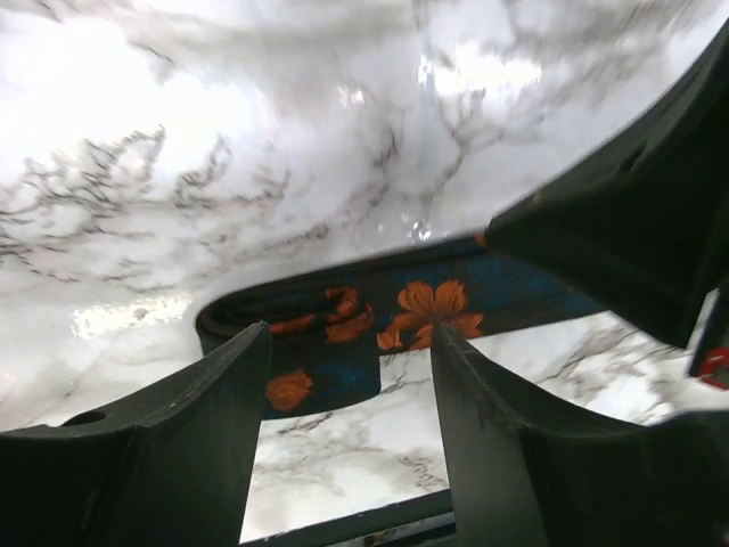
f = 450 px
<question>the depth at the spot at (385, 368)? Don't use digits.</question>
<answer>Twenty-four centimetres</answer>
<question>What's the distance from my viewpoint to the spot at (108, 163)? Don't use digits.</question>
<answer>Nineteen centimetres</answer>
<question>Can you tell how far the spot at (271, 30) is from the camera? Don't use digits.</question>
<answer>Nineteen centimetres</answer>
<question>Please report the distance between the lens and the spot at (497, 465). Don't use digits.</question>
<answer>Seven centimetres</answer>
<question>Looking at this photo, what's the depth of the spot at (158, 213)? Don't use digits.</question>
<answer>Twenty centimetres</answer>
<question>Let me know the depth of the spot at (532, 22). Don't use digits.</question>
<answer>Twenty-one centimetres</answer>
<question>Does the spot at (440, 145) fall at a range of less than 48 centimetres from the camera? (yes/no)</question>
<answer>Yes</answer>
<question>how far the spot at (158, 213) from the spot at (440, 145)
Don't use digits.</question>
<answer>Thirteen centimetres</answer>
